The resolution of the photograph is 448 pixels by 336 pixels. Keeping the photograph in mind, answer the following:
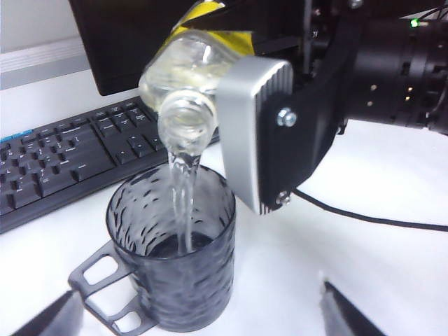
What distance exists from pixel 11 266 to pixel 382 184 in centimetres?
35.5

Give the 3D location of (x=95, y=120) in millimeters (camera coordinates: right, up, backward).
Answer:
(-164, 60, -390)

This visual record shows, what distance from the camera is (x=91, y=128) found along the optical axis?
375 millimetres

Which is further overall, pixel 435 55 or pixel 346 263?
pixel 346 263

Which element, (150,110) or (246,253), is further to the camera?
(150,110)

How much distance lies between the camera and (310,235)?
0.29 metres

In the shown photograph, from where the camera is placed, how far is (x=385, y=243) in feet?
0.91

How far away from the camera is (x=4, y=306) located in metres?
0.24

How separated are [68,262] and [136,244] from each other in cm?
8.2

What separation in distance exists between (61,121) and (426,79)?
1.271 feet

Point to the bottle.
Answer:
(183, 70)

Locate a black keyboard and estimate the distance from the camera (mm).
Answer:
[63, 154], 340 mm

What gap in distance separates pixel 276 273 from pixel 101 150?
0.22m

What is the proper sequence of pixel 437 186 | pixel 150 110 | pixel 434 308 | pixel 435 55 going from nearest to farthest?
pixel 435 55 < pixel 434 308 < pixel 437 186 < pixel 150 110

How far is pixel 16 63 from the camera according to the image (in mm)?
348

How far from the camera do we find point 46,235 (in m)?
0.29

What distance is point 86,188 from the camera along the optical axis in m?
0.31

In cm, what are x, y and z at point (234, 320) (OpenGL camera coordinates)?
(0.4, -11.0, -23.2)

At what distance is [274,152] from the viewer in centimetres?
11.7
